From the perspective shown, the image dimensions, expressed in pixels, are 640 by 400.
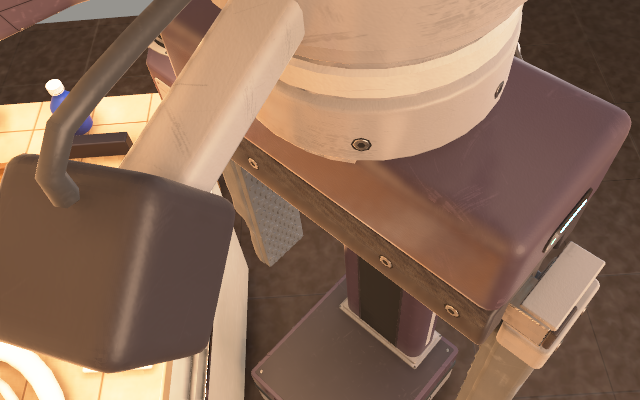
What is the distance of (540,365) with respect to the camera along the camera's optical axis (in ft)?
0.492

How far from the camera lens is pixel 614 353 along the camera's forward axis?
5.857 feet

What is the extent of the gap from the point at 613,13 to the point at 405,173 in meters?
2.994

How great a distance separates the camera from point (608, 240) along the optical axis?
2006mm

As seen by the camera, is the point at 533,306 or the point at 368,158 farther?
the point at 533,306

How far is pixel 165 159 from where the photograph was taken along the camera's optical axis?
80mm

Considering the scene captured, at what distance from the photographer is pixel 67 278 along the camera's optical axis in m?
0.068

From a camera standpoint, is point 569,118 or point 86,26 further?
point 86,26

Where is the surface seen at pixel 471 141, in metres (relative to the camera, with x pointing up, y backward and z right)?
(0.012, -0.122, 0.032)

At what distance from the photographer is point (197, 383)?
3.953ft

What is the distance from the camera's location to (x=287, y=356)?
5.250 feet

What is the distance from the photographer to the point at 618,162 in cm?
218.9

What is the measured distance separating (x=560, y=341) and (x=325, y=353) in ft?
4.931

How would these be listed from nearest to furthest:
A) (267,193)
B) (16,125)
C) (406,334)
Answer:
(267,193) < (16,125) < (406,334)

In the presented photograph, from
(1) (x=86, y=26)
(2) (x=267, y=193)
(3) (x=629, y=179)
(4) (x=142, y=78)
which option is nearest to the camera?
(2) (x=267, y=193)

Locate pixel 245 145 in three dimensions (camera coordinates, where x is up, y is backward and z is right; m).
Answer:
(0.016, -0.167, -0.021)

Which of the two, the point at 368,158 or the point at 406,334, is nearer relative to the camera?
the point at 368,158

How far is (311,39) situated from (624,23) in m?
2.981

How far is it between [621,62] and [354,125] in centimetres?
275.9

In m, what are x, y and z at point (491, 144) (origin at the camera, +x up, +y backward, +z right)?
(0.012, -0.121, 0.036)

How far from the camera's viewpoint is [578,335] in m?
1.825

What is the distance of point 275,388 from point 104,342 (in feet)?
5.148

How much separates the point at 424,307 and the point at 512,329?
1173 millimetres
